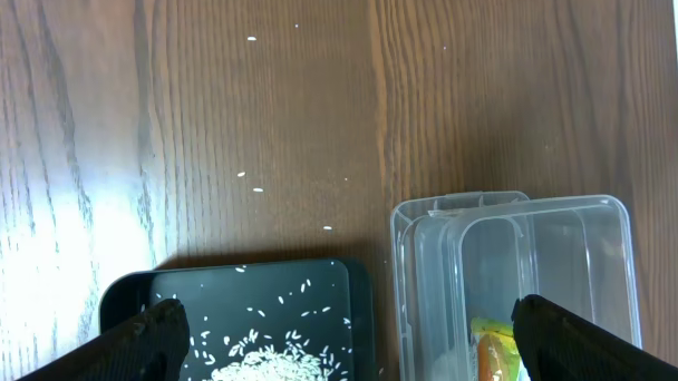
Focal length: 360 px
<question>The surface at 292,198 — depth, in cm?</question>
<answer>31.0 centimetres</answer>
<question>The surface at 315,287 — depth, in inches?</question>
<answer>12.2 inches</answer>
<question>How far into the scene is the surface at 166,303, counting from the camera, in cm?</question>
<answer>8.9 centimetres</answer>
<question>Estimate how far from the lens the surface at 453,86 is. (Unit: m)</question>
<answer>0.340 metres</answer>
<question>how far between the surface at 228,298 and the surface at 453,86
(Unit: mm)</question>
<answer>276 millimetres</answer>
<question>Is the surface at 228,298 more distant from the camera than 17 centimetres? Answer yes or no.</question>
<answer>yes</answer>
